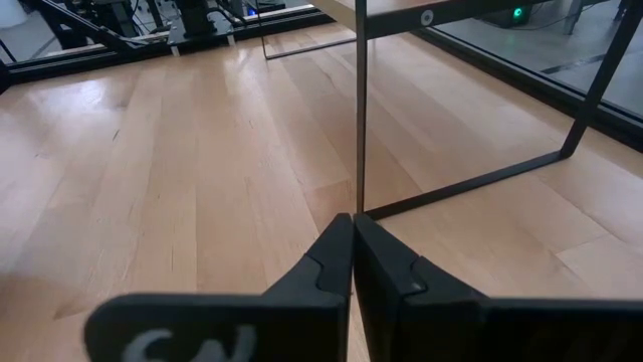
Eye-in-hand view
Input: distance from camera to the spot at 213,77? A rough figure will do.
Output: The depth is 51 centimeters.
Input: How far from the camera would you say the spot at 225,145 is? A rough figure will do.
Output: Close to 36 centimeters.
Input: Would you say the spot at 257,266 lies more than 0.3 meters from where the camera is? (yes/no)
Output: No.
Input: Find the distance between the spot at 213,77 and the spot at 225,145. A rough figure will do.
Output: Roughly 21 centimeters in a straight line.
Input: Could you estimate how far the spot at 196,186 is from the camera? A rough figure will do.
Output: Somewhere near 31 centimeters.
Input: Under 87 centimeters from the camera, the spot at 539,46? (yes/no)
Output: No.
